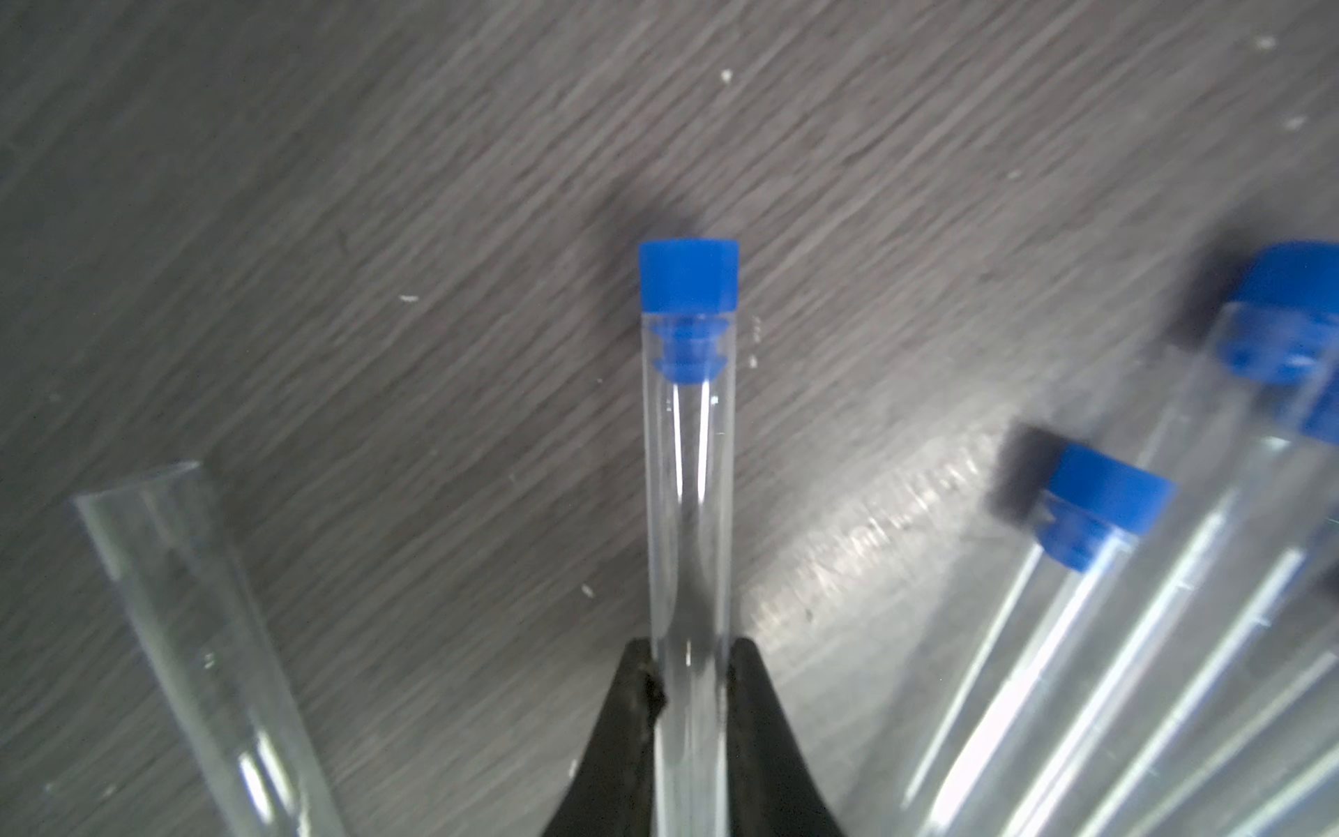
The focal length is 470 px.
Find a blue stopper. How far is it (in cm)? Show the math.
Position in the image: (1109, 498)
Edges: (1075, 569), (1122, 462)
Apparent size = sqrt((1122 - 1075)^2 + (569 - 462)^2) = 117 px
True size ≈ 2.0 cm
Depth = focal length * true size / apparent size = 470 * 2.0 / 117 = 8.0 cm
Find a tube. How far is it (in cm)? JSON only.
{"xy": [150, 521], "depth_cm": 9.2}
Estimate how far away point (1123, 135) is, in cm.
8.1
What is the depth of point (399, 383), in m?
0.088
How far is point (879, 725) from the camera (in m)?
0.106
